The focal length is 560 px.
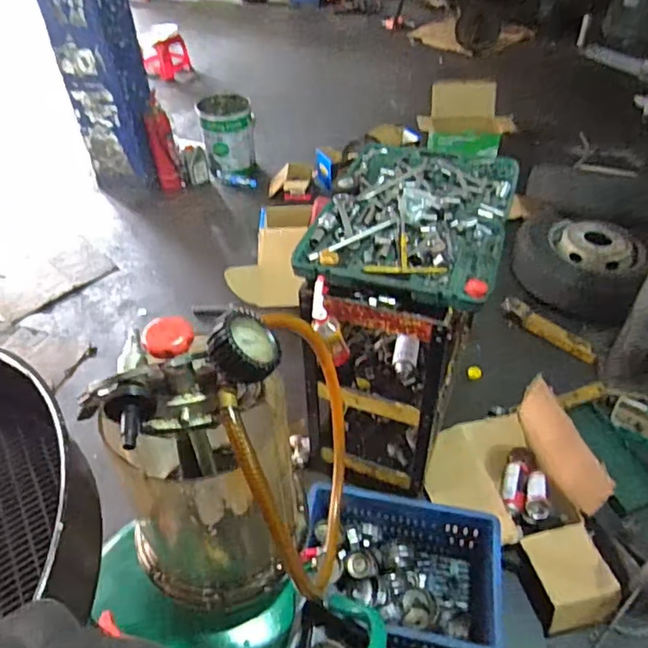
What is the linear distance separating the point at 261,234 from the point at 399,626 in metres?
1.73

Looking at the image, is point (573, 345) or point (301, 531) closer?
point (301, 531)

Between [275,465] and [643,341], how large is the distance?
1.89 metres

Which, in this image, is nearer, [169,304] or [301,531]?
[301,531]

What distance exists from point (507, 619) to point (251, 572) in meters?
1.12

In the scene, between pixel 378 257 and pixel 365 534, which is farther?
pixel 365 534

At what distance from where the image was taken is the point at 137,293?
2656mm

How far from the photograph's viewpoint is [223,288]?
257.3 cm

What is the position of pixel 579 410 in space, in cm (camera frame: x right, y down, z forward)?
(97.9, 32.9, 214.0)

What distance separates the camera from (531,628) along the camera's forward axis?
148.9 cm

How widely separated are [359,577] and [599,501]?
745 millimetres

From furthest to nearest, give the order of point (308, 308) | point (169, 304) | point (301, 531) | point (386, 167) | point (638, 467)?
point (169, 304) > point (638, 467) > point (386, 167) > point (308, 308) > point (301, 531)

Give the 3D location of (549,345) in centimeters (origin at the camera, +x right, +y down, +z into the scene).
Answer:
(93.9, 9.2, 232.7)

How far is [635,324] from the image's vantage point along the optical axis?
6.706 ft

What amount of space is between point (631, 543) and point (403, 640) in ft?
2.60

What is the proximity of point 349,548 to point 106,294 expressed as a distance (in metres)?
1.75

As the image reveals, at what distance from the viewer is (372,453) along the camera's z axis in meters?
1.81

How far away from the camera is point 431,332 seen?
49.00 inches

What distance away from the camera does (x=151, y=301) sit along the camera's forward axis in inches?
102.69

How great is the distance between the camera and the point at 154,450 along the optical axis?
0.81 metres

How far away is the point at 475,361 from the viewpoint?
87.34 inches

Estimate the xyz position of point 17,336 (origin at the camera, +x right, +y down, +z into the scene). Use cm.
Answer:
(-132.4, 5.5, 241.4)

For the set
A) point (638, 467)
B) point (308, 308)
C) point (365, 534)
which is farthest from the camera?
point (638, 467)
